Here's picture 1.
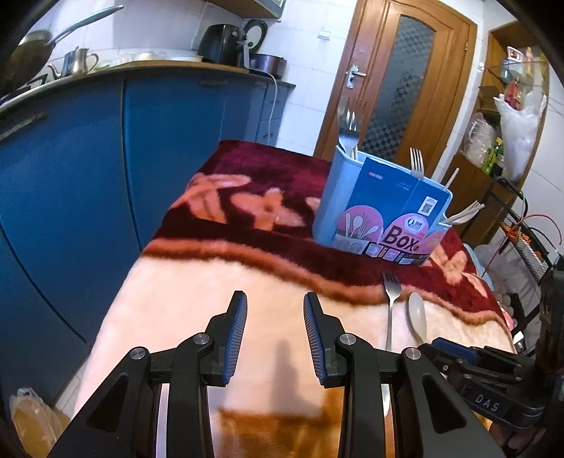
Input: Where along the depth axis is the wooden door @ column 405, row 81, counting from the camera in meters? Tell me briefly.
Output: The camera is 0.935 m from the wooden door @ column 405, row 81.
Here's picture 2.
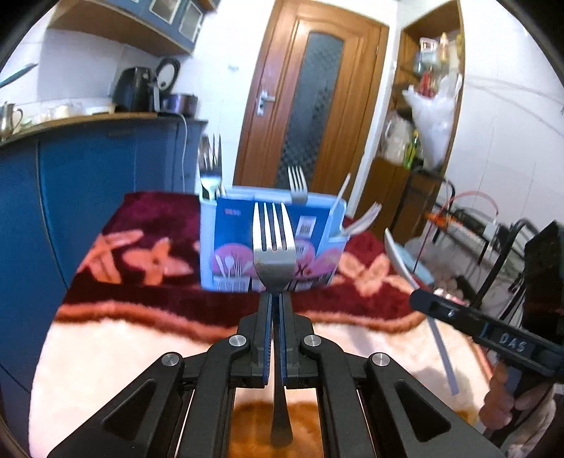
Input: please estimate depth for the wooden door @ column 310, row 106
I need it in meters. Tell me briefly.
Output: The depth is 1.257 m.
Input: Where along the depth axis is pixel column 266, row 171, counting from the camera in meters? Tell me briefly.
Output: 1.483 m, roughly.
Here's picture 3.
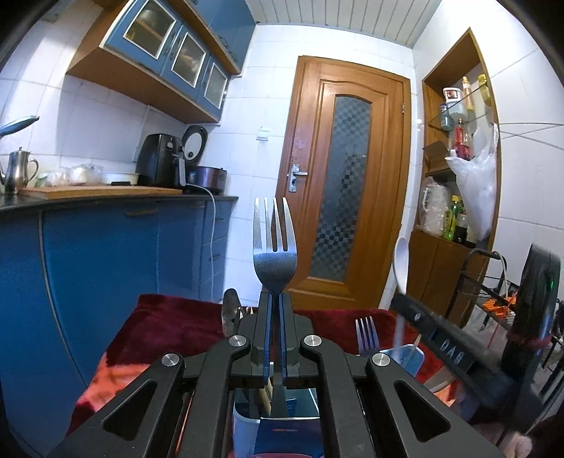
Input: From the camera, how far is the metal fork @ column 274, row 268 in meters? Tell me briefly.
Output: 0.116 m from the camera.
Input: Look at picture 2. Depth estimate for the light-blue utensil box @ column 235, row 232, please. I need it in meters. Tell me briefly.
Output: It's 0.218 m away.
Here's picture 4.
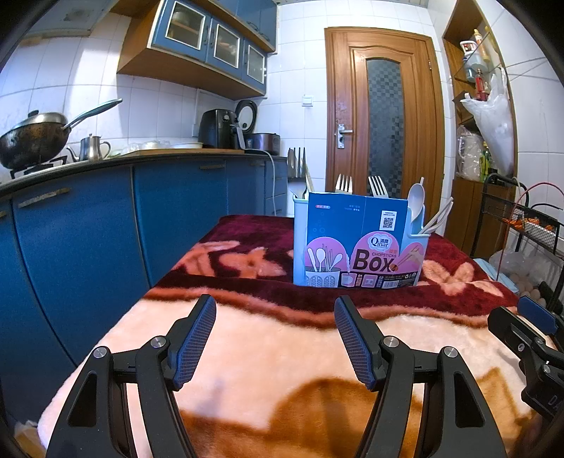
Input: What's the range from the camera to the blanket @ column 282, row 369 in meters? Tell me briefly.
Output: I'd say 0.151 m.
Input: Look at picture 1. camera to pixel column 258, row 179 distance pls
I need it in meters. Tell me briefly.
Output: Estimated at 0.345 m.
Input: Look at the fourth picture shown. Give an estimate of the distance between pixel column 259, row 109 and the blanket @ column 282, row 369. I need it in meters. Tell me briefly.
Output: My estimate is 1.804 m.
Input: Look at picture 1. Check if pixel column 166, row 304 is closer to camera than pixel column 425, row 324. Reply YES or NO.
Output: YES.
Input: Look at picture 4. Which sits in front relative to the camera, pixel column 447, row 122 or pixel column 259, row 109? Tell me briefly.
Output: That would be pixel column 447, row 122.
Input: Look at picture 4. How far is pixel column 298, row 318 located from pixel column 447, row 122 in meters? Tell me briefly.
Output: ~1.683 m
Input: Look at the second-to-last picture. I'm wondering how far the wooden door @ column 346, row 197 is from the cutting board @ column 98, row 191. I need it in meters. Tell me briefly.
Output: Estimated: 1.310 m.
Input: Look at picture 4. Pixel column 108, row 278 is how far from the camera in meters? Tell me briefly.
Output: 0.477 m from the camera.
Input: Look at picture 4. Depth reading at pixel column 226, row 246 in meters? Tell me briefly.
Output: 0.384 m, roughly.
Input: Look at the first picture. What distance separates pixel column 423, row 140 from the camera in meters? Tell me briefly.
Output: Somewhere near 1.120 m.
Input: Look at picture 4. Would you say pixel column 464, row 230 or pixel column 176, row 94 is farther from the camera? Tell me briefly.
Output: Pixel column 176, row 94 is further.
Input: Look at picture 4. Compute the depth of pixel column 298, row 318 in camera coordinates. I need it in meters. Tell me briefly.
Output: That's 0.211 m.
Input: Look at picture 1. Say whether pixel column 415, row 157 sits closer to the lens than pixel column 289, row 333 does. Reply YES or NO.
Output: NO.
